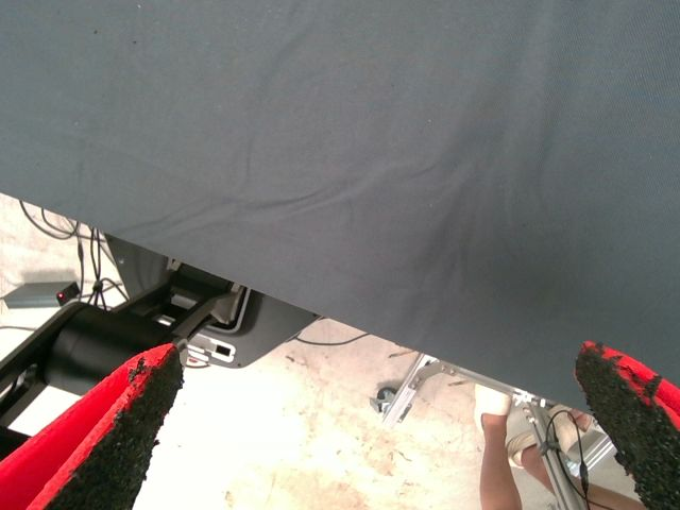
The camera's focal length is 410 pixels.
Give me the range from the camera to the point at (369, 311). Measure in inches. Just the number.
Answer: 12.8
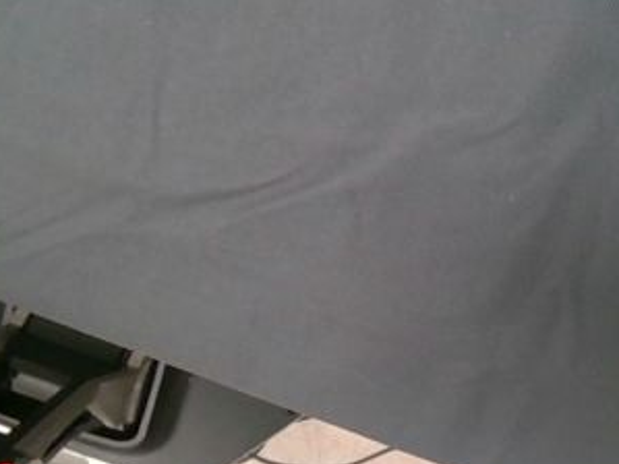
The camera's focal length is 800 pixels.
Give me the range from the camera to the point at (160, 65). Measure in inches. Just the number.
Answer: 11.4
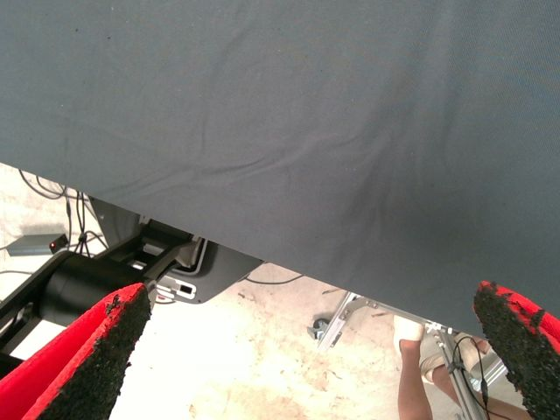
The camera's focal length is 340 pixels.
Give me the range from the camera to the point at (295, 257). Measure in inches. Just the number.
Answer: 12.9
